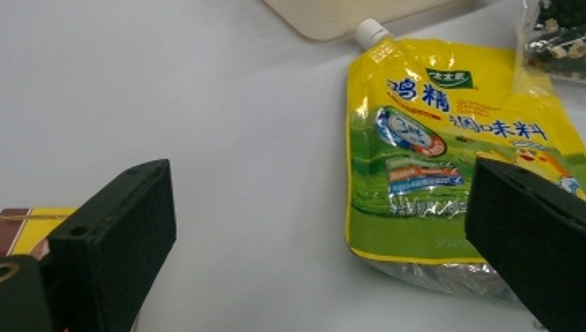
Operator: Could you tell me how far apart the pouch at column 442, row 146 and the spot at column 423, row 156 really are?
Robot: 22mm.
Operator: In this picture, how far from the camera is the pouch at column 442, row 146?
(A) 103mm (B) 346mm (C) 189mm (D) 56mm
Robot: (C)
Operator: Which has the larger depth value, the spot at column 65, row 214 or the spot at column 423, row 156?
(A) the spot at column 423, row 156 (B) the spot at column 65, row 214
Robot: (A)
Operator: What's the z-distance of the spot at column 327, row 29 from the camera?
(A) 264mm (B) 70mm (C) 135mm
Robot: (A)
Operator: Along the viewing direction, how far away is the spot at column 157, row 148?
(A) 409mm (B) 1723mm (C) 200mm (D) 840mm
Robot: (C)
Operator: I want to know how far the spot at column 528, row 25 is from the camera.
(A) 264mm (B) 394mm
Robot: (A)
